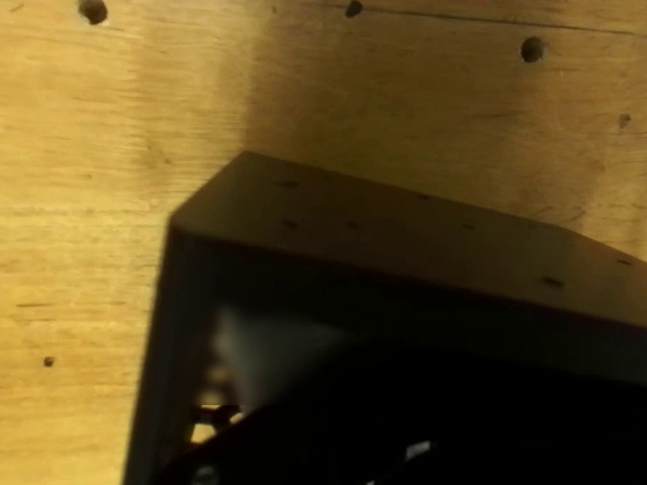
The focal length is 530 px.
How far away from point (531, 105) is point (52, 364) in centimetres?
21.7

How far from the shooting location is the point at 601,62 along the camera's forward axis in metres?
0.20

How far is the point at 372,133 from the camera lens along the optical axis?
20.5cm

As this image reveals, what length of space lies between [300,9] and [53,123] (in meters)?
0.10

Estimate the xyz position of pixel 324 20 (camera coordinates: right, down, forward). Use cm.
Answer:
(0.1, -8.0, 19.4)

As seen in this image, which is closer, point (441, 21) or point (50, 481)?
point (441, 21)

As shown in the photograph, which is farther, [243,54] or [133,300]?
[133,300]

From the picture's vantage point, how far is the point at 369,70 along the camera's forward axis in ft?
0.65

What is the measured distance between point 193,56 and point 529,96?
0.13 metres

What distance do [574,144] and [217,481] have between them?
7.43 inches

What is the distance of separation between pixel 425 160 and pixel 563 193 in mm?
61

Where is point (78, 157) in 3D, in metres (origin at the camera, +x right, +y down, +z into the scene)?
(-0.089, -0.031, 0.202)

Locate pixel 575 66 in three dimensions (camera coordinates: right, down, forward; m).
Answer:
(0.098, -0.069, 0.202)

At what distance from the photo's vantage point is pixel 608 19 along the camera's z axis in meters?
0.20

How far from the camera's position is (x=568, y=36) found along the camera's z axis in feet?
0.65

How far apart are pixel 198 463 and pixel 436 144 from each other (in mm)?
155

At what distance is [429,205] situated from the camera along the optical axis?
0.578 feet

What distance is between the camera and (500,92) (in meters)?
0.20

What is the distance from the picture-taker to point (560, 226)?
0.703 ft

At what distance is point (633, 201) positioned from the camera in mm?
217
